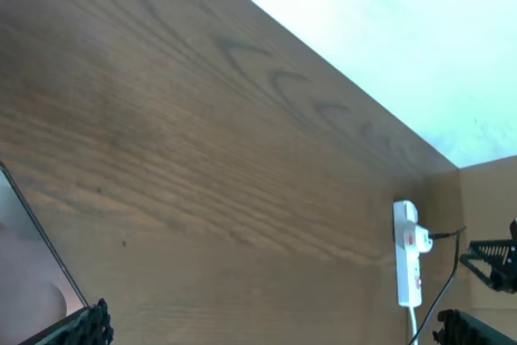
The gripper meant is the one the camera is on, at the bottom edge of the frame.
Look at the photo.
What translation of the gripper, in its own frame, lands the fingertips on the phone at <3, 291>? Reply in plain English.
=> In the end effector's own frame, reaching the phone at <3, 291> takes a move of 201 millimeters left, 99 millimeters down and 131 millimeters forward.
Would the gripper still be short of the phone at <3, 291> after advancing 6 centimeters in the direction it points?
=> yes
